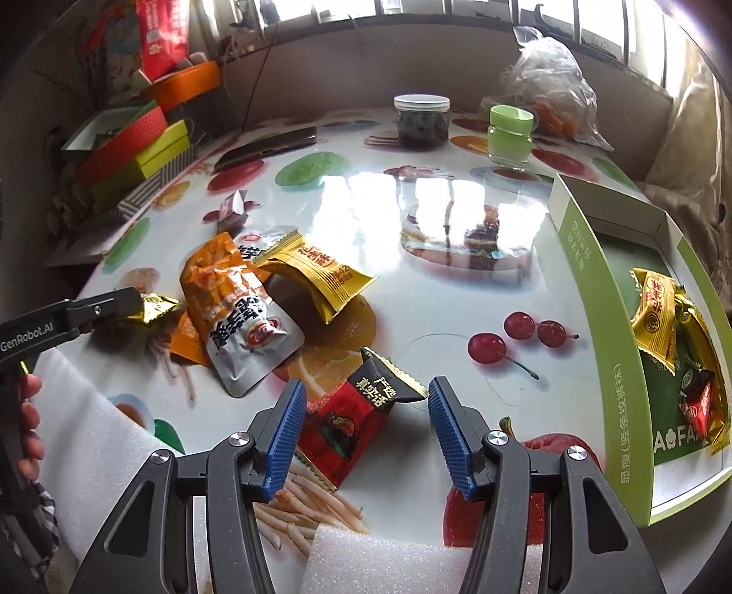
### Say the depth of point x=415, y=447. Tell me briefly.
About 11.1 centimetres from the camera.

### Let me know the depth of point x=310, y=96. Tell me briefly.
Looks like 48.0 centimetres.

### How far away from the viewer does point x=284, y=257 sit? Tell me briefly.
About 16.3 centimetres.

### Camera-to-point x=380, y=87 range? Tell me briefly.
45.3 centimetres.

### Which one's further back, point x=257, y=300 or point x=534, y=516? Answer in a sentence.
My answer is point x=257, y=300.

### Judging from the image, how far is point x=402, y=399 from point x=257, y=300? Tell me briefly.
roughly 10.1 centimetres

